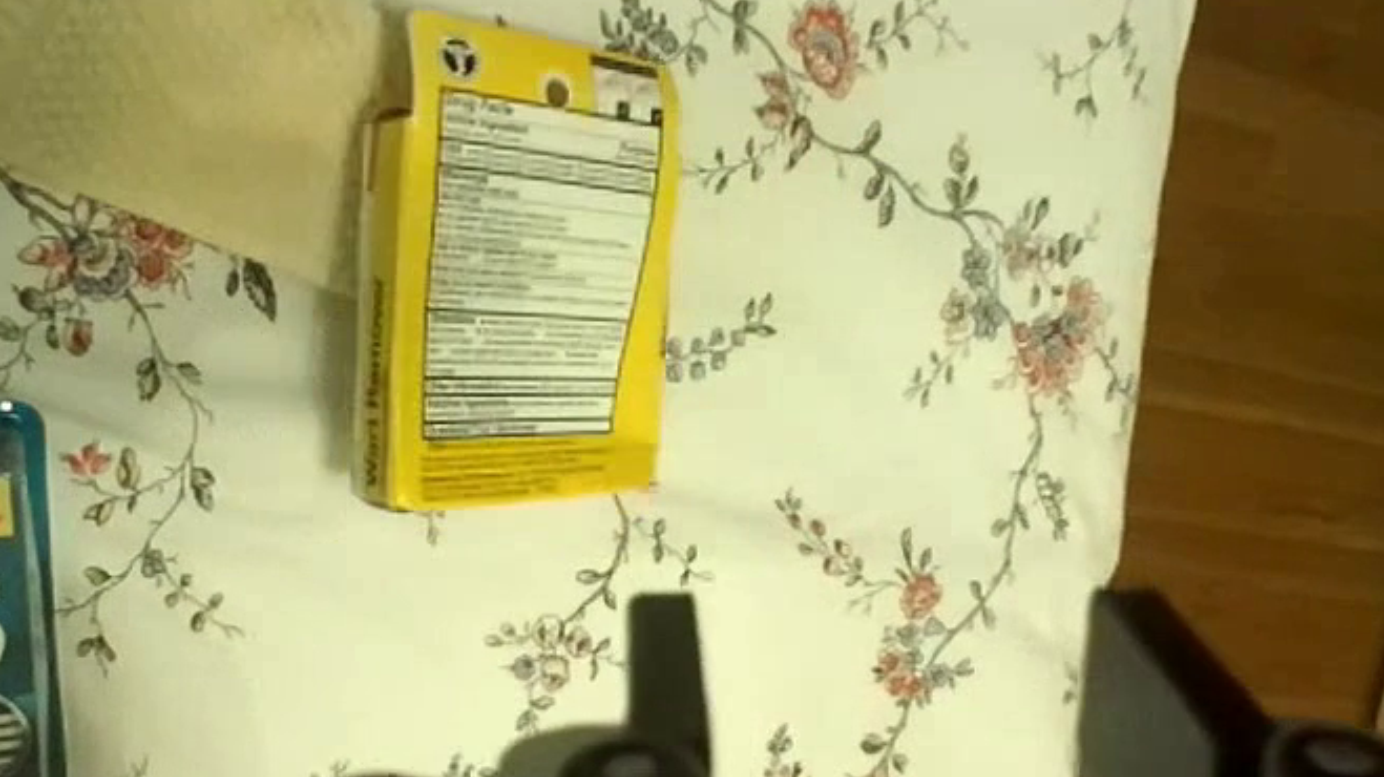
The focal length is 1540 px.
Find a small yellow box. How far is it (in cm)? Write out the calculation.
Location: (526, 160)
Opposite edges: (498, 503), (531, 34)
Span in the image = √((531 - 498)² + (503 - 34)²) = 470 px
Real span ≈ 11.8 cm
Depth = focal length × real span / span in the image = 1540 × 11.8 / 470 = 38.7 cm
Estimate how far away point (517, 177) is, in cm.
38.1
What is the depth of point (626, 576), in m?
0.443
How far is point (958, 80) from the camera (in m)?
0.455
